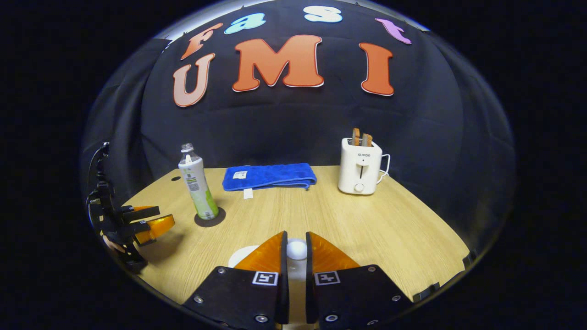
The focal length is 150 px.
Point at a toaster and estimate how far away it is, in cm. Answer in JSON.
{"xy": [360, 167], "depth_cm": 42.6}
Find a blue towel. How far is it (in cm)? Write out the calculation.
Pixel: (268, 176)
Opposite edges: (223, 178), (315, 175)
Span in pixels = √((315 − 223)² + (178 − 175)²) = 92 px
True span ≈ 36.4 cm
Distance = focal length × true span / span in pixels = 150 × 36.4 / 92 = 59.3 cm
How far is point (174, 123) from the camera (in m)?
0.556
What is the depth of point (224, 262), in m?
0.206
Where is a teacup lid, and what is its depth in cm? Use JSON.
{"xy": [296, 250], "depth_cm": 11.5}
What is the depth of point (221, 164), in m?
0.683
